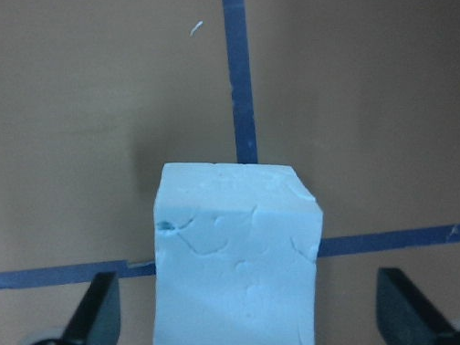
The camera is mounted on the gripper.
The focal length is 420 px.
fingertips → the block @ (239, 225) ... 0.028 meters
